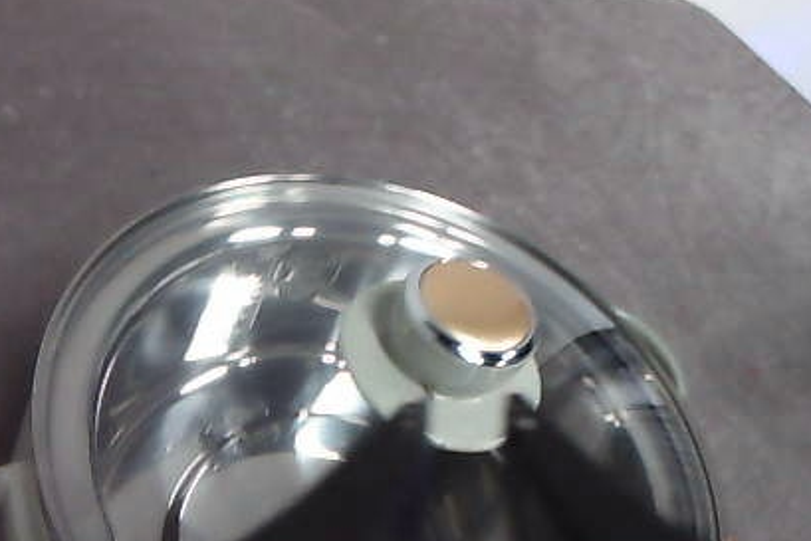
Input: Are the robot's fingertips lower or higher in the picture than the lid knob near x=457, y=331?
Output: lower
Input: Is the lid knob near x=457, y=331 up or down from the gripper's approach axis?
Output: down
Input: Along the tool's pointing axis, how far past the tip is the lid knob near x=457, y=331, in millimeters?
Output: 131 millimeters
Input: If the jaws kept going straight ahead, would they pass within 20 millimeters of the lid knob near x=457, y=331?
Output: no
